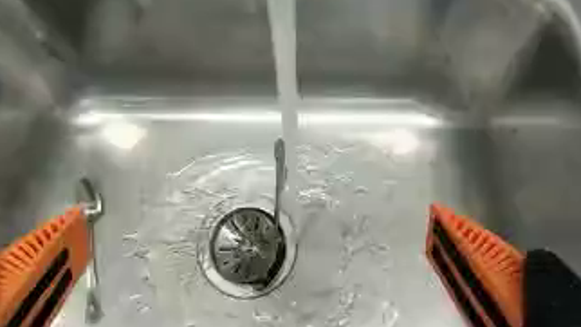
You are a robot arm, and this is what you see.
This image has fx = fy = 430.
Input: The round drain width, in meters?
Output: 0.098 m
